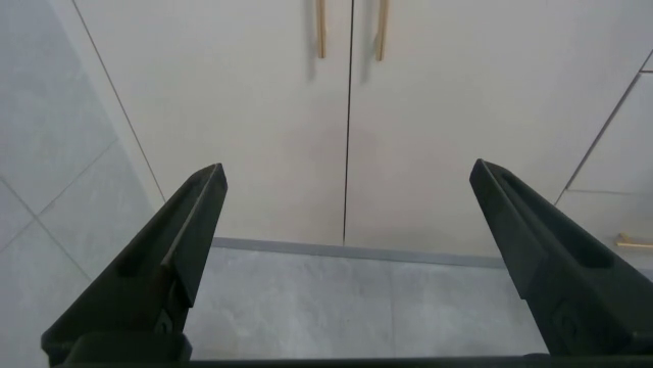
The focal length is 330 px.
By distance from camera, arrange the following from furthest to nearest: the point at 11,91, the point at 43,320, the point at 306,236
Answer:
the point at 306,236, the point at 43,320, the point at 11,91

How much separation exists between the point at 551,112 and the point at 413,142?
8.51 inches

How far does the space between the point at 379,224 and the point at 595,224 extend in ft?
1.43

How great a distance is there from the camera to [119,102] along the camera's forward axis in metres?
0.58

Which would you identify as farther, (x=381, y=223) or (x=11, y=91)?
(x=381, y=223)

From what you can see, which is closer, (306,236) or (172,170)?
(172,170)

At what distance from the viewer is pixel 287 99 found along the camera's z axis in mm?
545

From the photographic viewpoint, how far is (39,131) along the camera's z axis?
1.577 feet

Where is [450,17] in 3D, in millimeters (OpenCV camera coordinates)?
(170, -230, 441)

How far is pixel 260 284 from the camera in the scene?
827 mm

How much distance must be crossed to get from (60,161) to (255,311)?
494 millimetres

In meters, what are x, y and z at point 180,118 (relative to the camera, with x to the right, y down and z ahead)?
(-0.260, -0.125, 0.587)

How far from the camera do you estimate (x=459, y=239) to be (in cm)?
72.2

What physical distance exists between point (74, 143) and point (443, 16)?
1.987 ft

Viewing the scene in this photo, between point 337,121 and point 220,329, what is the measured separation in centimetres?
53.7

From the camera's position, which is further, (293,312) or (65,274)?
(293,312)

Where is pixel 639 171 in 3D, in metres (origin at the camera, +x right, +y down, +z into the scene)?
(0.550, -0.030, 0.564)

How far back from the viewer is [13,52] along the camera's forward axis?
44.0 centimetres

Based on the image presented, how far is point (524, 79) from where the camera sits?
1.586 feet

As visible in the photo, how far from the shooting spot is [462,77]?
0.49m

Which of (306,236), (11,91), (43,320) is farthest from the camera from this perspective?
(306,236)

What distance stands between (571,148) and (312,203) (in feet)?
1.57

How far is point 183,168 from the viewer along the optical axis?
0.66 metres
